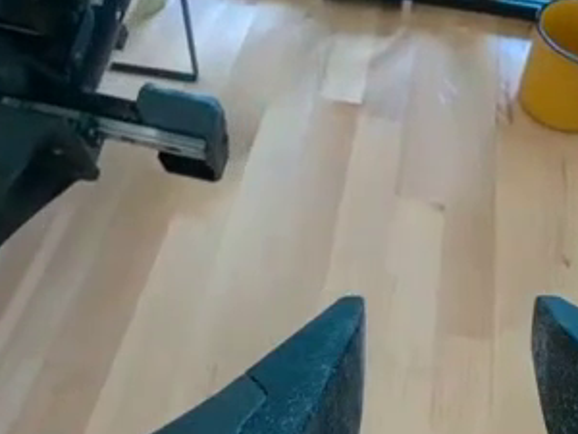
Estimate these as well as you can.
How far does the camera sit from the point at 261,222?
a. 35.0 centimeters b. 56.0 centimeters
b. 56.0 centimeters
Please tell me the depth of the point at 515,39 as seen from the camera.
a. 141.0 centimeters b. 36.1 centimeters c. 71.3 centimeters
c. 71.3 centimeters
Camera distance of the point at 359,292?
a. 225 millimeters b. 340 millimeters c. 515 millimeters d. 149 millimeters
c. 515 millimeters
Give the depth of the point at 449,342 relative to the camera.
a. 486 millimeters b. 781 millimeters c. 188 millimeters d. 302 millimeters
a. 486 millimeters
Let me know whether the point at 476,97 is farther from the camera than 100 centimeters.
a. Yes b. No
b. No
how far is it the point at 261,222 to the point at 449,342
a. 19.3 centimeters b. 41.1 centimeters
a. 19.3 centimeters
